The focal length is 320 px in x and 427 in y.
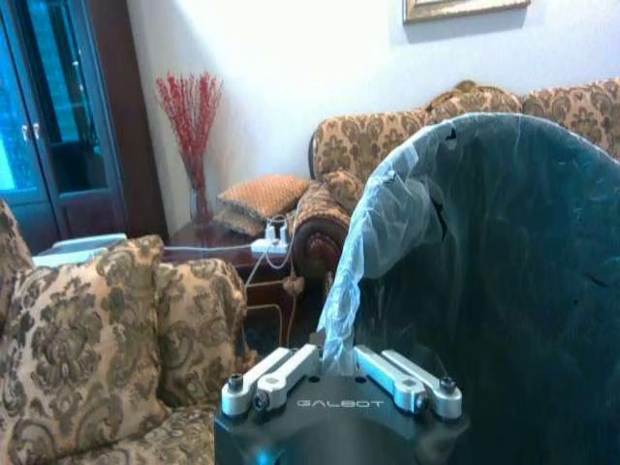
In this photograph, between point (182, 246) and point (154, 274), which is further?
point (182, 246)

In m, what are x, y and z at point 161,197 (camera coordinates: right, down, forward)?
(-1.105, -0.208, 2.275)

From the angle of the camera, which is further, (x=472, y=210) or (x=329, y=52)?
(x=329, y=52)

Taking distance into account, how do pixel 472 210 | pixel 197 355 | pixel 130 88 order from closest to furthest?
pixel 472 210 → pixel 197 355 → pixel 130 88

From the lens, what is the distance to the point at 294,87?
2.111 meters

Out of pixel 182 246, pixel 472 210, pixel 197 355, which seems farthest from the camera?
pixel 182 246

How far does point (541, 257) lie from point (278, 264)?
129.1 cm

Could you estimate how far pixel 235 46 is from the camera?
2.074m

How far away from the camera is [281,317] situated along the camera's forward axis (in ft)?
5.096

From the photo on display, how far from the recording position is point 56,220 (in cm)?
191.6

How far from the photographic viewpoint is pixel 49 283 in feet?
2.770

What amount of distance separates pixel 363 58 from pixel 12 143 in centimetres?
217.0

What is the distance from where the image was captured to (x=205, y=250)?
65.87 inches

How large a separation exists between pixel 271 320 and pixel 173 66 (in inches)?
58.25

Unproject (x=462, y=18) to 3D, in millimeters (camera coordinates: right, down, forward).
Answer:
(960, -1046, 2012)

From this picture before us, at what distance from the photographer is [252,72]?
6.894 ft

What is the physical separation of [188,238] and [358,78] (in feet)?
4.378

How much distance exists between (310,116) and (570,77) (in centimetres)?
171.9

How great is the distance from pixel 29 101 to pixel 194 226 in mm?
1014

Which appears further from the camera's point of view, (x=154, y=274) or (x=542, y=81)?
(x=542, y=81)

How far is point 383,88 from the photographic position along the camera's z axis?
2.098m

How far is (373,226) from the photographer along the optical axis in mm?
177

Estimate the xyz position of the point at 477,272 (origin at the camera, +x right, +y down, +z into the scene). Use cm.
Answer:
(12.7, 2.2, 24.2)
